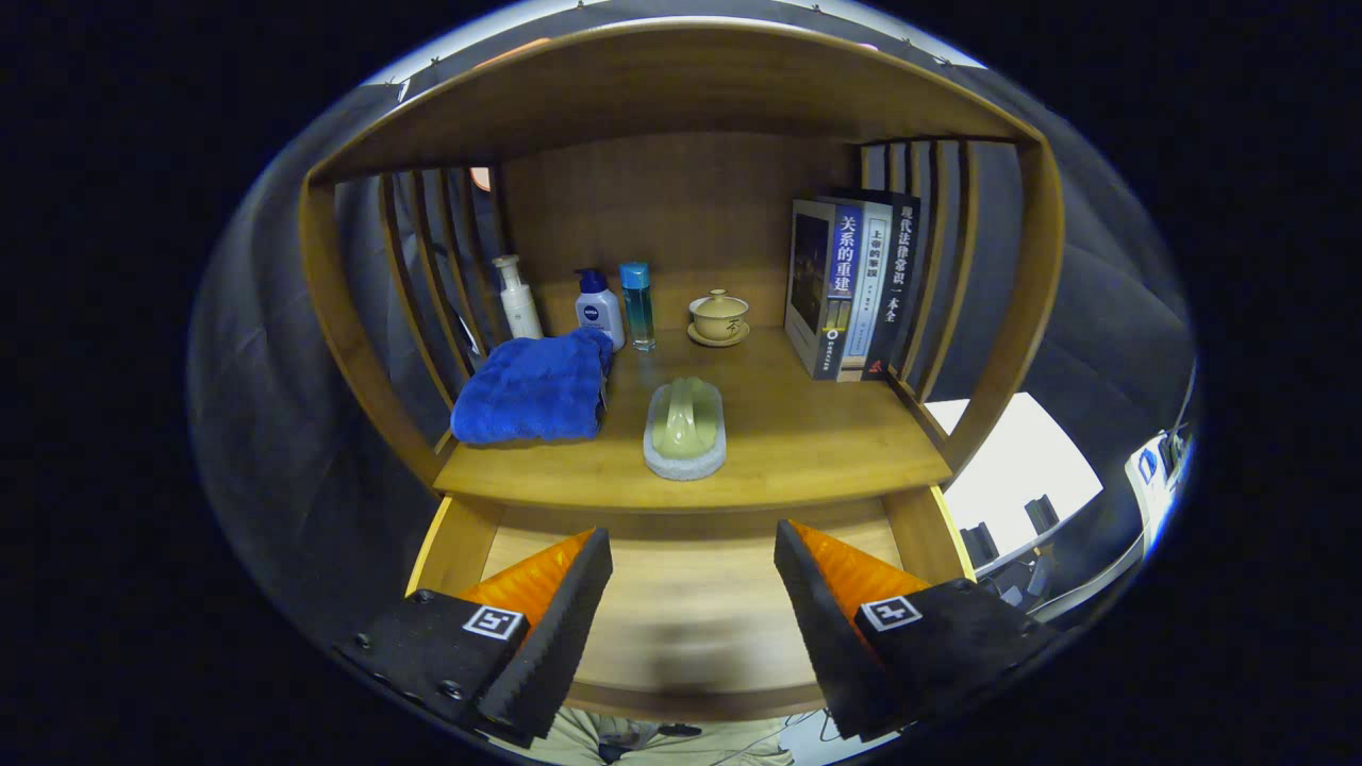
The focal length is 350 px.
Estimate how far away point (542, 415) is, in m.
0.29
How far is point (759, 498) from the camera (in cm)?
26.1
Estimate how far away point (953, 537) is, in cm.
21.6
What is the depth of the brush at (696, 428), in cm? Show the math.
Physical span ~ 6.8 cm
Opposite edges: (645, 428), (725, 428)
Apparent span = 725 - 645 = 80 px
Distance from the camera = focal length * physical span / apparent span = 350 * 6.8 / 80 = 29.8 cm
